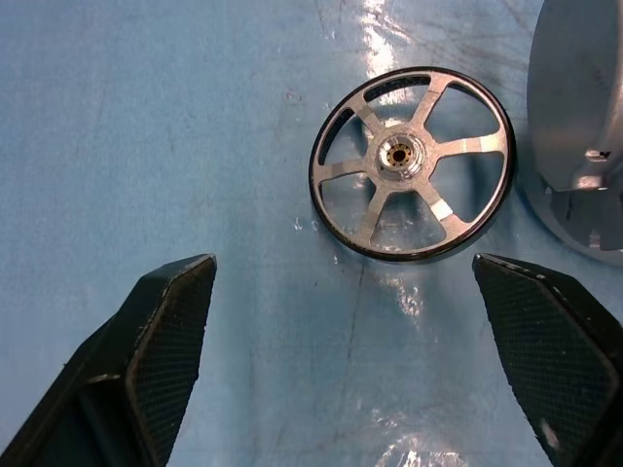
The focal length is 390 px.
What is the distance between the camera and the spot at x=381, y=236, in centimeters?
It's roughly 17.7 centimeters from the lens.
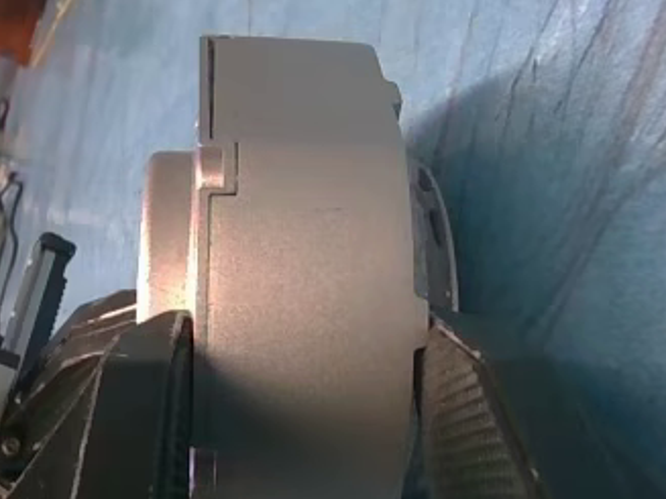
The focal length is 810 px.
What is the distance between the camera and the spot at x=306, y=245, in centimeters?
It's roughly 9.5 centimeters from the lens.
